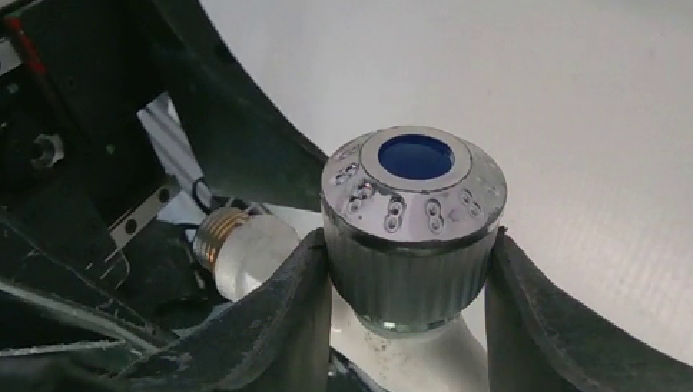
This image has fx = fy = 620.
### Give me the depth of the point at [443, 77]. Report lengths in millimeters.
401 millimeters

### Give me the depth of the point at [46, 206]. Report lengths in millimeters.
215 millimeters

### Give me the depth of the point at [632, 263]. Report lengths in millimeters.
311 millimeters

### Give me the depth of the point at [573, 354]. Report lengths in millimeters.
76 millimeters

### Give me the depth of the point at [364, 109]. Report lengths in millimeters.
468 millimeters

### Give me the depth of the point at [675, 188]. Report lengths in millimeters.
287 millimeters

